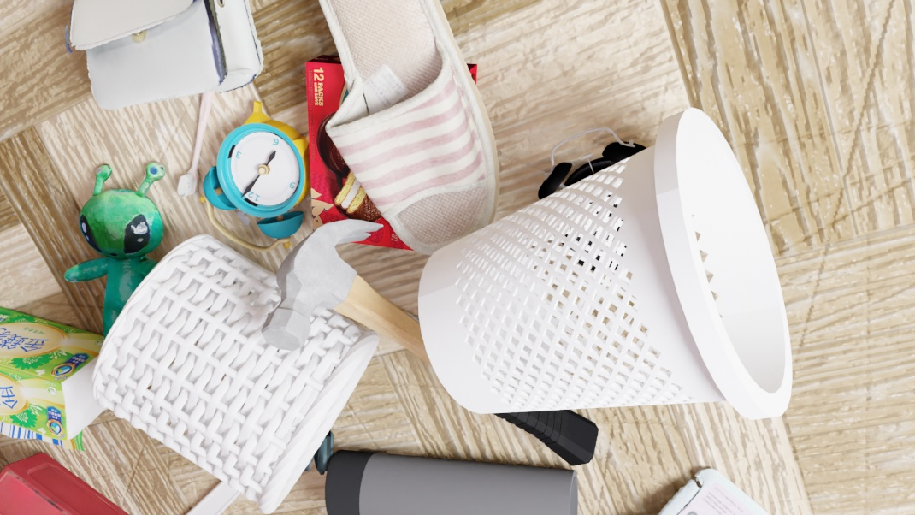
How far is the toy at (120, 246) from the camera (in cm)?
78.5
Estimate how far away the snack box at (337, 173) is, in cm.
66.1
